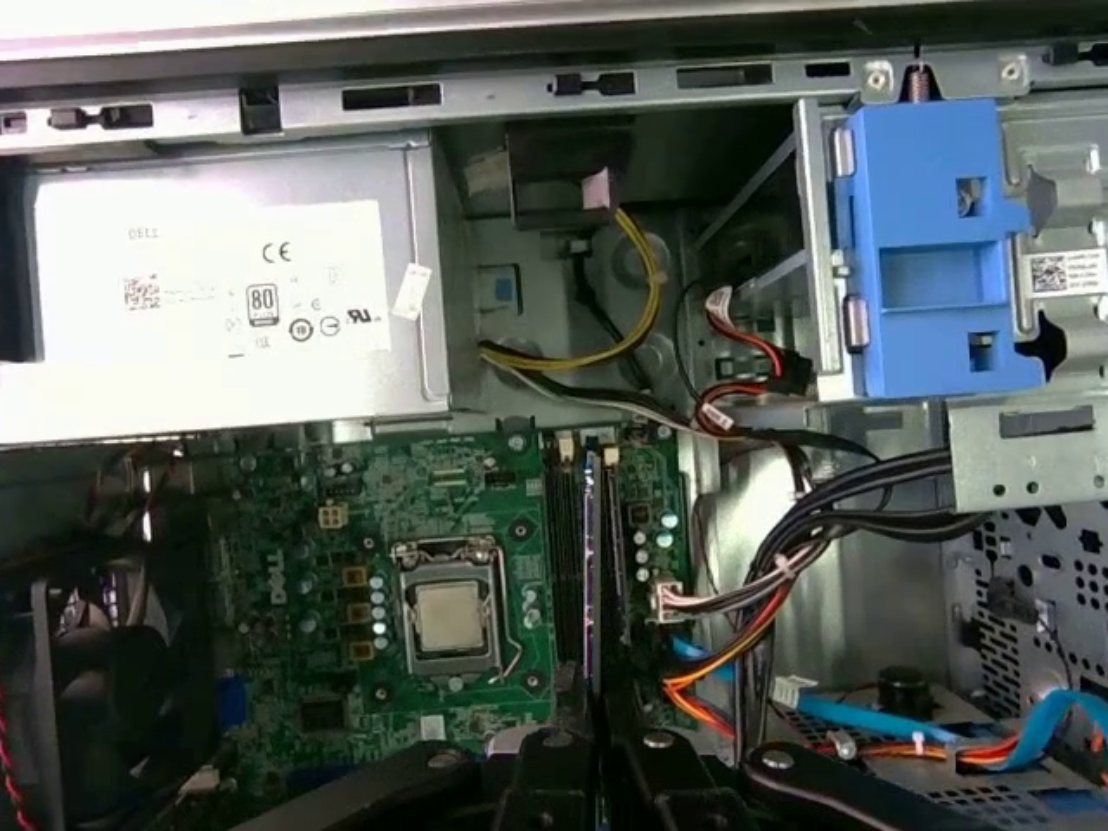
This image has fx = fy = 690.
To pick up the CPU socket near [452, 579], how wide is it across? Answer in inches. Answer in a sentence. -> A gripper closing on the CPU socket near [452, 579] needs an opening of about 2 inches.
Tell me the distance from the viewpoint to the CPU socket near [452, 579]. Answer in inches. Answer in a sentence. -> The photo places the CPU socket near [452, 579] at a depth of 13 inches.
